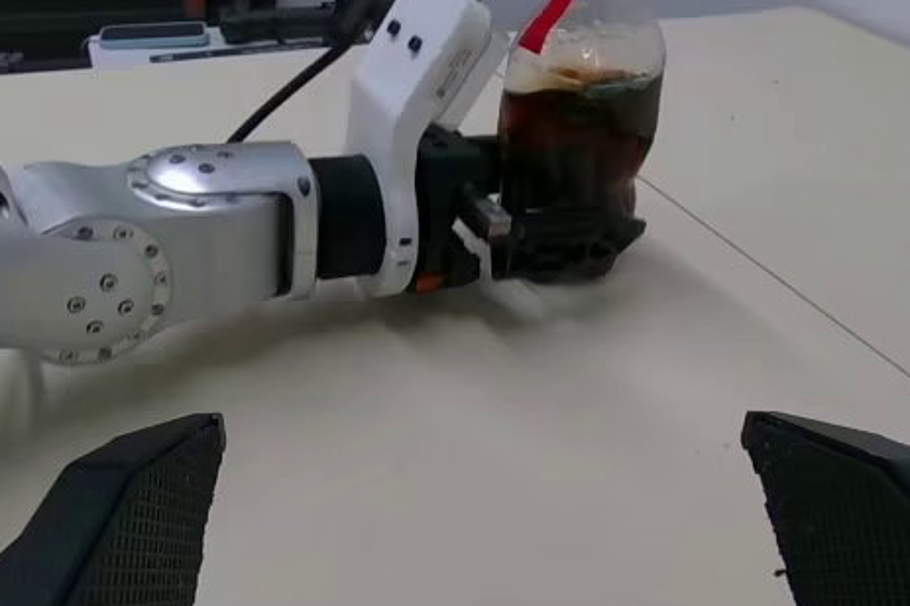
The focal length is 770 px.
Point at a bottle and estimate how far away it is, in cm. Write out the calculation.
Position in the image: (580, 103)
Edges: (506, 82), (658, 100)
Size in pixels = sqrt((658 - 506)**2 + (100 - 82)**2) = 153 px
Physical size ~ 6.5 cm
Distance = focal length * physical size / size in pixels = 770 * 6.5 / 153 = 32.7 cm
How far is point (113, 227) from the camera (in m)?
0.249
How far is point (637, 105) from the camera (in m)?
0.316
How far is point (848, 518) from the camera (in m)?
0.080
